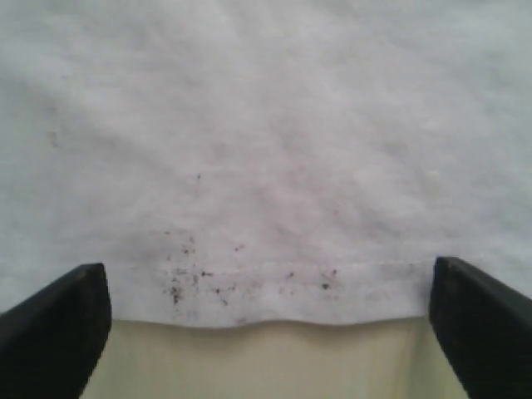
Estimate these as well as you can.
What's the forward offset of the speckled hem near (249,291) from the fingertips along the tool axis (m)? Estimated 0.011 meters.
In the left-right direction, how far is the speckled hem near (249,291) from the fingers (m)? Looks like 0.006 meters to the left.
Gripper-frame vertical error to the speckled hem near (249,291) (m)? Roughly 0.009 meters down.
